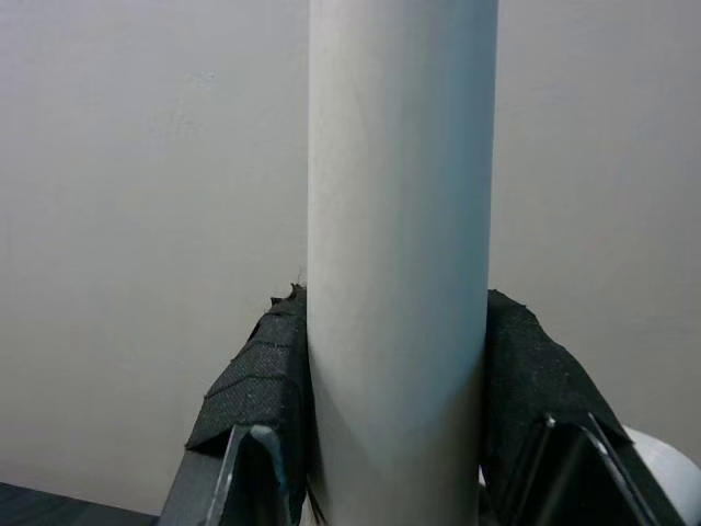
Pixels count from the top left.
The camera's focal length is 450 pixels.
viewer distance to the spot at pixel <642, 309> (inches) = 17
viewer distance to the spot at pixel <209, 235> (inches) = 16
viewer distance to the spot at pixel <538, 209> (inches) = 16
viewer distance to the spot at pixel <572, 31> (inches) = 15
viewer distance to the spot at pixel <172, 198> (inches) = 15
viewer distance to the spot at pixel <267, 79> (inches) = 15
